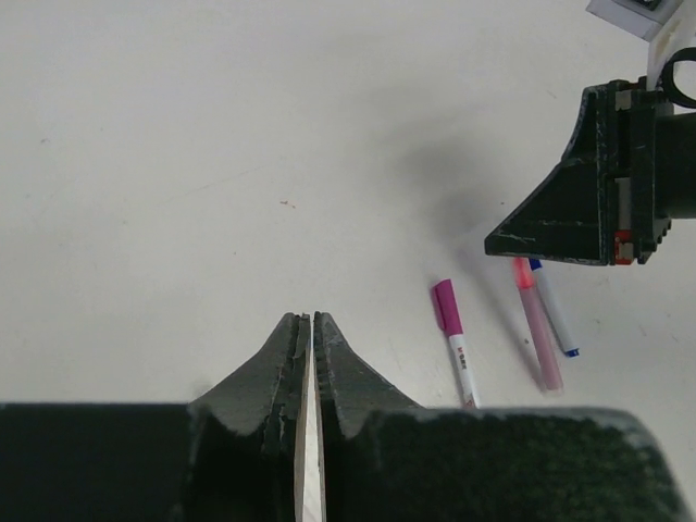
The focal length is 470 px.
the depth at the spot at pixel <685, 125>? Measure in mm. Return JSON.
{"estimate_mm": 245}
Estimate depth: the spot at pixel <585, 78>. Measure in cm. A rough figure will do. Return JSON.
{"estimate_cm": 51}
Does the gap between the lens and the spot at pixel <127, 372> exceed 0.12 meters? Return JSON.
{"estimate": true}
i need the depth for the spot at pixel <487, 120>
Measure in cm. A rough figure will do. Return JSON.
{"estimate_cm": 44}
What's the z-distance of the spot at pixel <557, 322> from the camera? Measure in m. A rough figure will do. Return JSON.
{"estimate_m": 0.36}
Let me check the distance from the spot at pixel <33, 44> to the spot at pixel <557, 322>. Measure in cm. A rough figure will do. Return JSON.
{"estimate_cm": 45}
